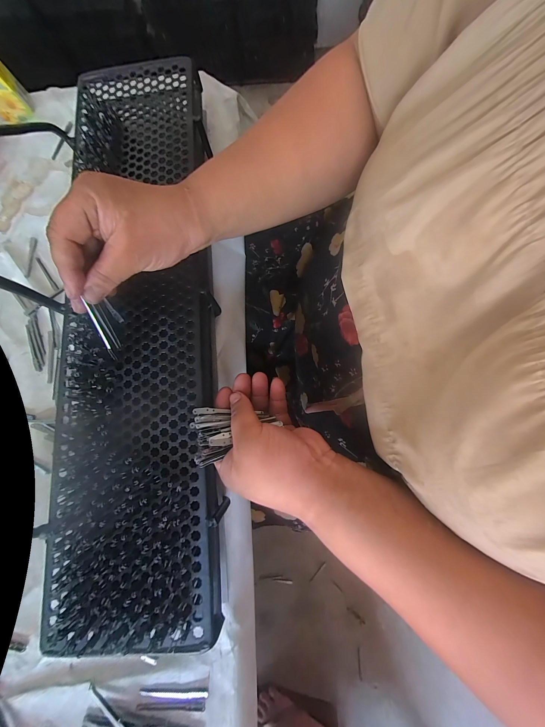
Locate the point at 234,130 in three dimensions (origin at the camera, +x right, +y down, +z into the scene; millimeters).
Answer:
(-58, -359, 408)

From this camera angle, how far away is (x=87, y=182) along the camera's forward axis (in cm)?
18.5

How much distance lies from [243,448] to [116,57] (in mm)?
1444

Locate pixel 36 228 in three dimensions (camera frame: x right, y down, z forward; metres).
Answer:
(-0.333, -0.189, 0.373)

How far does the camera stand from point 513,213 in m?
0.136

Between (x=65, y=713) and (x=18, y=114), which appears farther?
(x=18, y=114)

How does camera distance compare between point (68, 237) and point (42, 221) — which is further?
point (42, 221)

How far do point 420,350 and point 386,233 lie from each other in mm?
91

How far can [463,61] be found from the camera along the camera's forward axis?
0.492ft

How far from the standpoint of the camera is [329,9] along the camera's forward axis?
1.011 metres

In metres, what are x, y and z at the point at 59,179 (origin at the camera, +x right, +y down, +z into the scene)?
(-0.307, -0.265, 0.382)

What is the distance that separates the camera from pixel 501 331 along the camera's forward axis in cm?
14.3

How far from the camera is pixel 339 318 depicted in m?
0.267

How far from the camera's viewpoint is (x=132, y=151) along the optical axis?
30.1cm

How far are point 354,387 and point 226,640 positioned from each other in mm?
287

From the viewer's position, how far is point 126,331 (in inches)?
10.41

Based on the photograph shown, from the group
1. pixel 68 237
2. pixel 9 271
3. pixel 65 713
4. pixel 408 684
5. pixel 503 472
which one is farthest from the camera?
pixel 408 684

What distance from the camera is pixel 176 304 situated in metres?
0.266

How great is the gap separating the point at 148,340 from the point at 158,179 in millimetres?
182

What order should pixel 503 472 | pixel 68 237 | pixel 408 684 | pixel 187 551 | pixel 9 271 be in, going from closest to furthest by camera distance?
pixel 503 472 < pixel 68 237 < pixel 187 551 < pixel 9 271 < pixel 408 684

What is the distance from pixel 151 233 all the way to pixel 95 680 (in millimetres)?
430

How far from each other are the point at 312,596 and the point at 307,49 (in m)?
1.851

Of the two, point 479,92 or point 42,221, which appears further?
point 42,221
